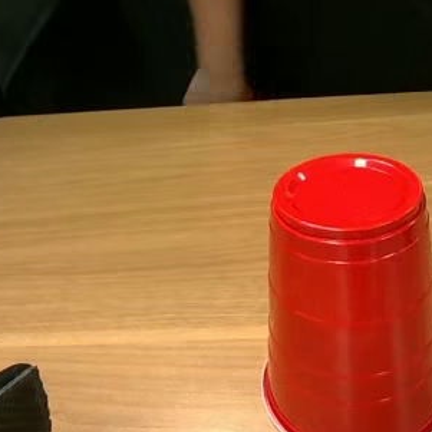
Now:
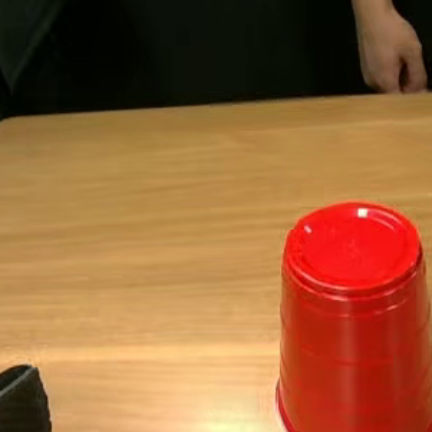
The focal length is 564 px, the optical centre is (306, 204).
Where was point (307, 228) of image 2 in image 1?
[299, 175]
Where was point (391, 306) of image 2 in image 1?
[391, 253]
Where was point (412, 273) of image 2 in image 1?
[414, 219]
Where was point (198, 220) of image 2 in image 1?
[187, 208]
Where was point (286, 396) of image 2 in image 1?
[274, 375]
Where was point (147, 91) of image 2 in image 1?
[140, 92]
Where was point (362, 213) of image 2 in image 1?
[359, 164]
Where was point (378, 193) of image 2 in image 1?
hidden
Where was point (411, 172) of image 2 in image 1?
[411, 163]
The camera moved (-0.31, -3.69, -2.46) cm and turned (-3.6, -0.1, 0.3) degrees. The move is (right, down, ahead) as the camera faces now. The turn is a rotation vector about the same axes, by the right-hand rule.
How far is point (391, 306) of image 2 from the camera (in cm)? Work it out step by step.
Match in image 1: (391, 253)
Lens distortion: small
Corrected for the turn = (391, 253) rotated by (3.6, 0.1, -0.3) degrees = (392, 217)
Parallax in y = 217 - 306 = -89 px
Pixels from centre = 217 - 204 = 13 px
Depth = (focal length × move down - pixels from centre × move ahead) / parallax = (564 × (-3.69) - 13 × (-2.46)) / (-89) = (-2081.16 - (-31.98)) / (-89) = -2049.18 / (-89) = 23.0 cm
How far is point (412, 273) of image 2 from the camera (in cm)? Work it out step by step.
Match in image 1: (414, 219)
Lens distortion: small
Corrected for the turn = (414, 219) rotated by (3.6, 0.1, -0.3) degrees = (415, 183)
Parallax in y = 183 - 273 = -90 px
Pixels from centre = 183 - 204 = -21 px
Depth = (focal length × move down - pixels from centre × move ahead) / parallax = (564 × (-3.69) - (-21) × (-2.46)) / (-90) = (-2081.16 - 51.66) / (-90) = -2132.82 / (-90) = 23.7 cm
